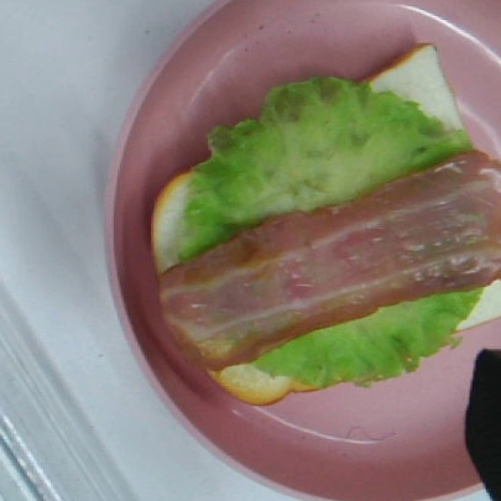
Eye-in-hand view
The approach-axis offset between the TCP and the lettuce leaf located at [324, 140] is 120 millimeters.
Pointing the fingers straight at the lettuce leaf located at [324, 140] calls for a shift of 39 millimeters right and 26 millimeters up.
The off-center distance of the bacon strip located at [343, 270] from the gripper centerline is 43 millimeters right.
